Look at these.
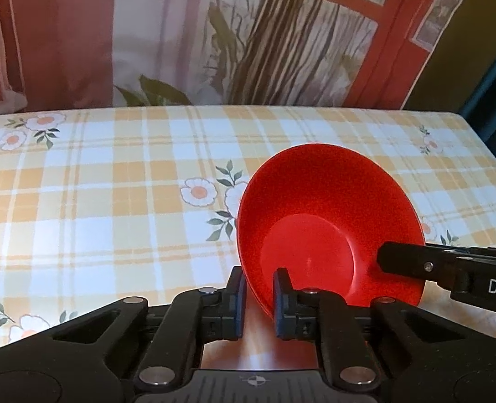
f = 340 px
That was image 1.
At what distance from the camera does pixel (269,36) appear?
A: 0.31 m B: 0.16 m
A
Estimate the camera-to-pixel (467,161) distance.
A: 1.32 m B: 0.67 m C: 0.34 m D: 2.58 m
C
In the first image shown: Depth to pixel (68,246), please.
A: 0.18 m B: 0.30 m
A
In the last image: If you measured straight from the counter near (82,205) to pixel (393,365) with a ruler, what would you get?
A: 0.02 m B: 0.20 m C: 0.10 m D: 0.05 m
B
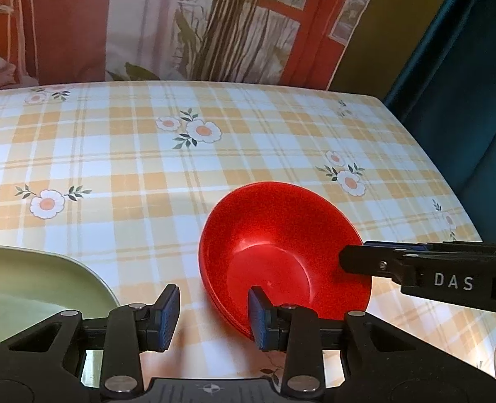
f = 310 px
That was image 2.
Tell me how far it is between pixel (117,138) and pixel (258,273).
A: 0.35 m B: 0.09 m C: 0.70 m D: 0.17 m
D
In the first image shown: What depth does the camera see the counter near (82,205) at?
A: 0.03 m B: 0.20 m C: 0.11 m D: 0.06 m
B
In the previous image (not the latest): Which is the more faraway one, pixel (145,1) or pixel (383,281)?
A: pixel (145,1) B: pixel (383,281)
A
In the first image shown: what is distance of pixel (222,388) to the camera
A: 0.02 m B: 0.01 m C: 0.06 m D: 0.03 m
C
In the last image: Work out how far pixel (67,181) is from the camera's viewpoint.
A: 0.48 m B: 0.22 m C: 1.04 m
B
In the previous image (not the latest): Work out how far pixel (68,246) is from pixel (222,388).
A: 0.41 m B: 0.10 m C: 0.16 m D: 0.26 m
C
